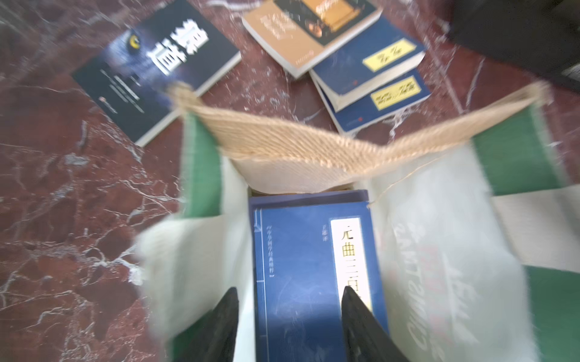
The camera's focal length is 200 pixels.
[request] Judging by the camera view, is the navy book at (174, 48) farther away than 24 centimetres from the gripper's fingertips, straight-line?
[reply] yes
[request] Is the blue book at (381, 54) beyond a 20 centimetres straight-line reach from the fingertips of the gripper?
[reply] yes
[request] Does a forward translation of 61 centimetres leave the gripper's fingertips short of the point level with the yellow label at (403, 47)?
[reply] no
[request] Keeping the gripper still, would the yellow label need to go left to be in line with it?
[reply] yes
